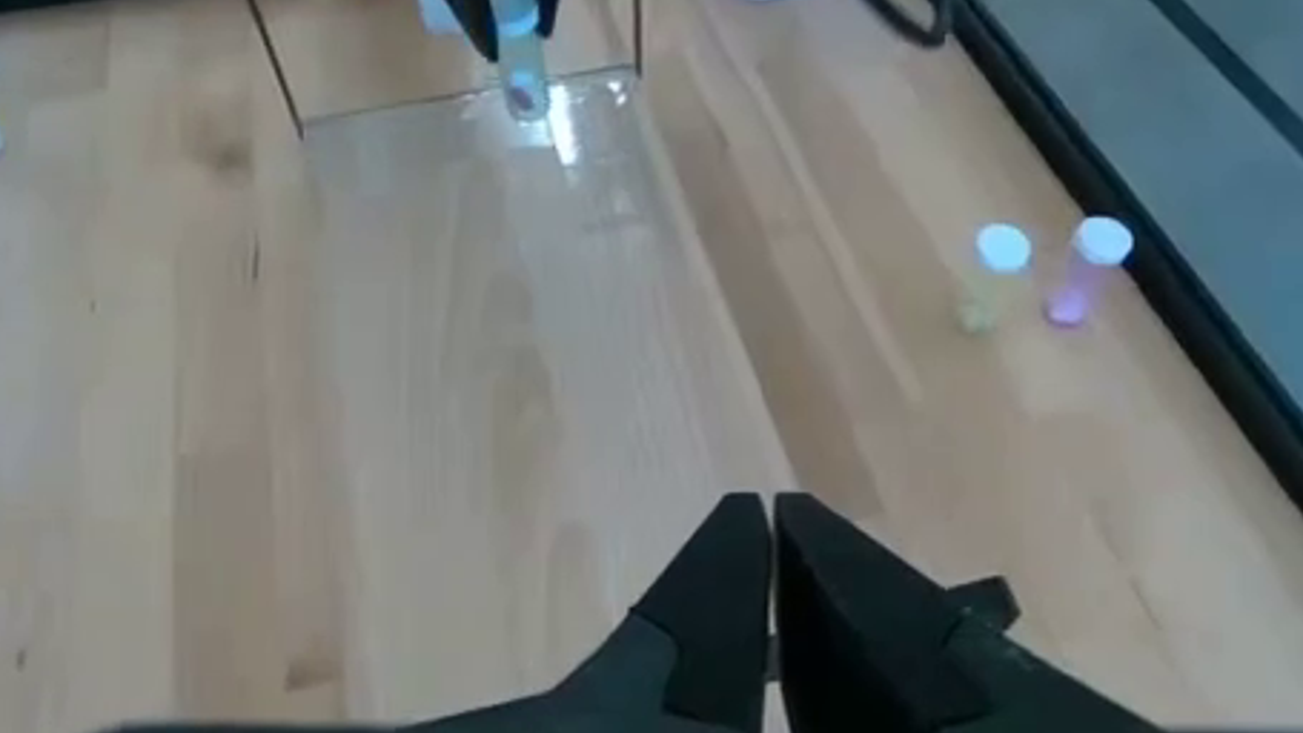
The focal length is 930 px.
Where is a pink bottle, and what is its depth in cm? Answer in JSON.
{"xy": [1101, 241], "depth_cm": 46.6}
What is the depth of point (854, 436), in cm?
47.1
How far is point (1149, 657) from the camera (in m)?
0.407
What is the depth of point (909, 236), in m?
0.548
